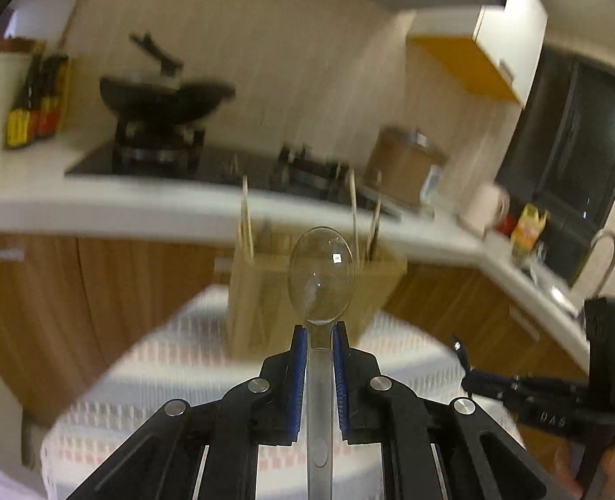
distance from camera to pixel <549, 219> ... 1.032 m
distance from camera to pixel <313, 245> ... 0.150 m
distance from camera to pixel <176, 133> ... 0.537 m
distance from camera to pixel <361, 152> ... 1.097 m
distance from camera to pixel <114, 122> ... 0.635 m
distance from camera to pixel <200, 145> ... 0.584 m
